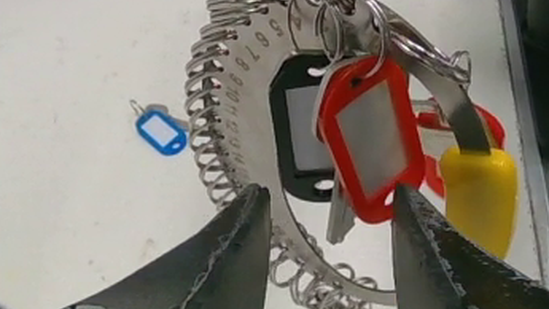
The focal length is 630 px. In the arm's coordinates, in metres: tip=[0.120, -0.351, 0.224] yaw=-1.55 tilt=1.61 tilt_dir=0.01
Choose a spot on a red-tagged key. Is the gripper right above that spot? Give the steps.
Red-tagged key: pixel (366, 115)
Going straight down, the gripper lands at: (337, 208)
Gap right in the picture ≈ 0.010 m
Gap up in the picture ≈ 0.013 m
Picture right, in the arm's axes = (cos(yaw), sin(yaw)) = (cos(-1.55), sin(-1.55)) = (0.021, -1.000)
Picture up, in the arm's axes = (-sin(yaw), cos(yaw)) = (1.000, 0.021)
Move = gap right × picture right + gap up × picture up = 0.010 × (0.021, -1.000) + 0.013 × (1.000, 0.021) = (0.013, -0.010) m
New position = tip + move = (0.120, -0.351) + (0.013, -0.010) = (0.133, -0.361) m
Length of the move = √(0.013² + (-0.010)²) = 0.016 m
Lined up (within 0.02 m)? 0.016 < 0.02, so yes
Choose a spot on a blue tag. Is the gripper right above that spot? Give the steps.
Blue tag: pixel (161, 131)
Going straight down, the gripper lands at: (337, 208)
Gap right in the picture ≈ -0.168 m
Gap up in the picture ≈ 0.214 m
Picture right, in the arm's axes = (cos(yaw), sin(yaw)) = (cos(-1.55), sin(-1.55)) = (0.021, -1.000)
Picture up, in the arm's axes = (-sin(yaw), cos(yaw)) = (1.000, 0.021)
Move = gap right × picture right + gap up × picture up = -0.168 × (0.021, -1.000) + 0.214 × (1.000, 0.021) = (0.210, 0.172) m
New position = tip + move = (0.120, -0.351) + (0.210, 0.172) = (0.330, -0.179) m
Length of the move = √(0.210² + 0.172²) = 0.271 m
Lined up (within 0.02 m)? 0.271 ≥ 0.02, so no
